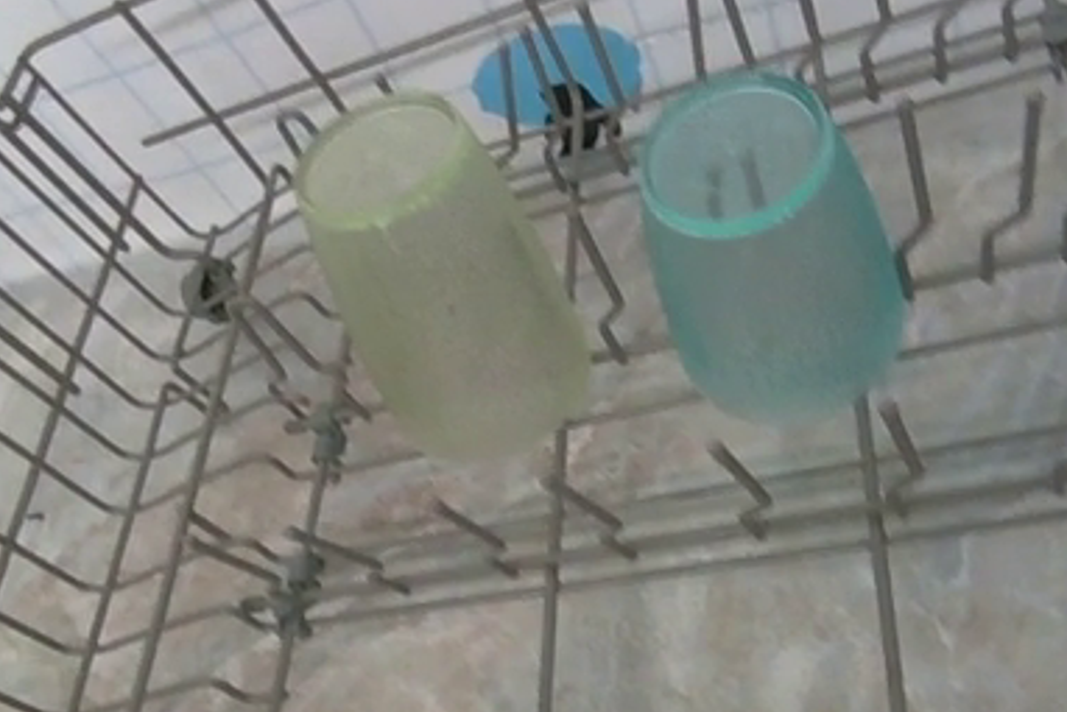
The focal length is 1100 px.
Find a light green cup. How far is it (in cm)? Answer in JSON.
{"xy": [439, 269], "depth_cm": 32.6}
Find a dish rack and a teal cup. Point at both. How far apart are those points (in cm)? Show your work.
Dish rack: pixel (546, 688), depth ~ 38.9 cm
Teal cup: pixel (772, 241), depth ~ 29.1 cm
Offset across the image ~ 15.2 cm
Depth offset = 38.9 - 29.1 = 9.8 cm
Total distance = sqrt(offset across the image**2 + depth offset**2) = sqrt(15.2**2 + 9.8**2) = 18.1 cm
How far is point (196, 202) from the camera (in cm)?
67.6
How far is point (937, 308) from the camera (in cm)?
40.7
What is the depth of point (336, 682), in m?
0.436
